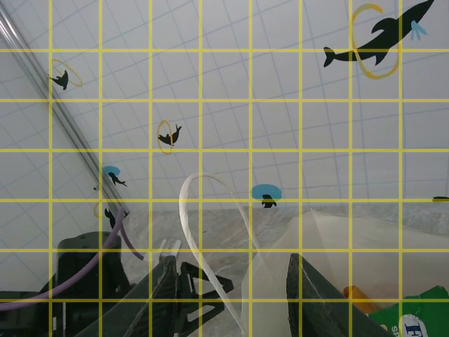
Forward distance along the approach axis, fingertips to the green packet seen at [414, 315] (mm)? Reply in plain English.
Looks like 50 millimetres.

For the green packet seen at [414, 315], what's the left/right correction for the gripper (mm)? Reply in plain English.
Roughly 120 millimetres to the right for the green packet seen at [414, 315].

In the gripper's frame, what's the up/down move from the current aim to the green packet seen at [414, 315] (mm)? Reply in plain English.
Moving 92 millimetres down aligns it.

